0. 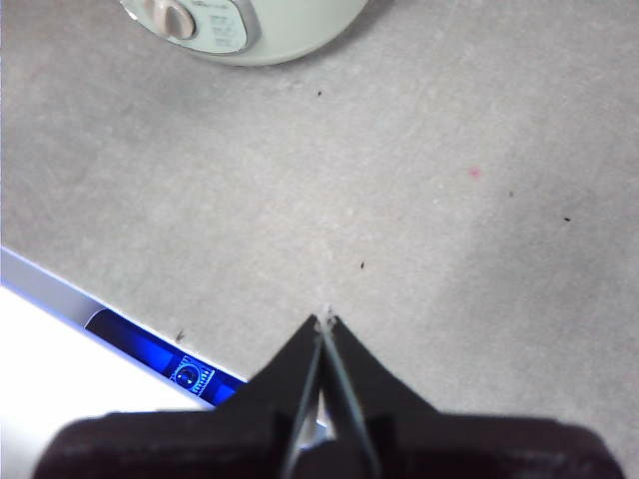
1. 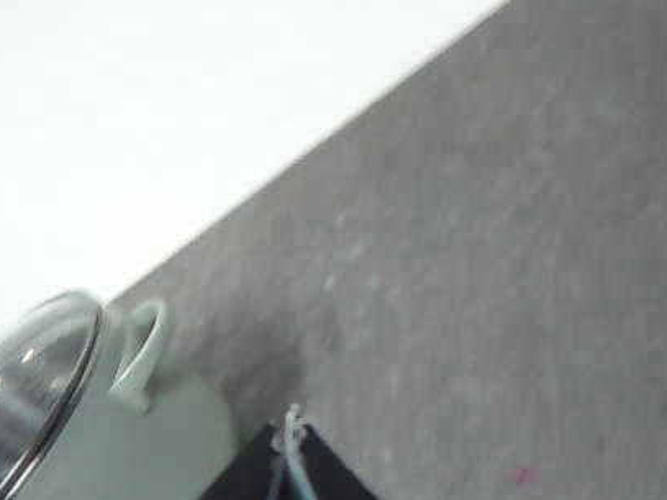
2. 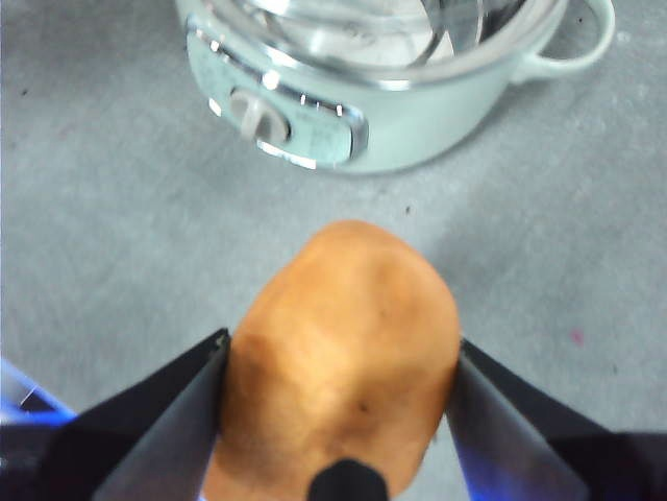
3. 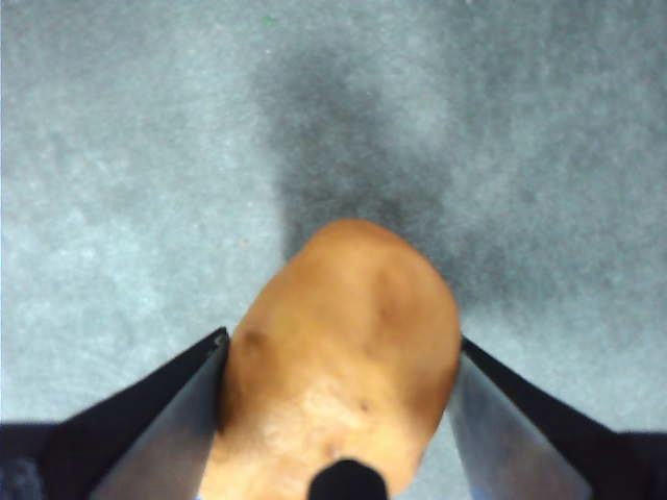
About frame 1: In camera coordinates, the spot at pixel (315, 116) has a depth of 777 millimeters.
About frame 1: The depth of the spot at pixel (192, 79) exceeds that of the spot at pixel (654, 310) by 387 millimeters.
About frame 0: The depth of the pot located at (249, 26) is 342 millimeters.
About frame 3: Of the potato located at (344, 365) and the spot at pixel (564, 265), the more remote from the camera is the spot at pixel (564, 265).
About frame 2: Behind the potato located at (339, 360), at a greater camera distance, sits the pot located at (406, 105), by 169 millimeters.
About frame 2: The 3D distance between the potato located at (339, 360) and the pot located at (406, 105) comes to 199 millimeters.
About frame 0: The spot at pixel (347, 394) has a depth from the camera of 87 millimeters.
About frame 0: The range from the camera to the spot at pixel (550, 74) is 430 millimeters.
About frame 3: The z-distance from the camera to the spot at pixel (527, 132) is 125 millimeters.
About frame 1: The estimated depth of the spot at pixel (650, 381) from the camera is 328 millimeters.
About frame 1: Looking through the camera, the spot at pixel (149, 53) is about 723 millimeters away.
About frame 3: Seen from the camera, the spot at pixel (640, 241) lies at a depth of 124 millimeters.
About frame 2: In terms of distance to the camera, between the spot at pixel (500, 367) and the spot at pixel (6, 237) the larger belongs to the spot at pixel (6, 237).
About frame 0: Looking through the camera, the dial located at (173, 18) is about 333 millimeters away.
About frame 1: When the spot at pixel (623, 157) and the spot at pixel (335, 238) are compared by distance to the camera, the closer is the spot at pixel (623, 157).
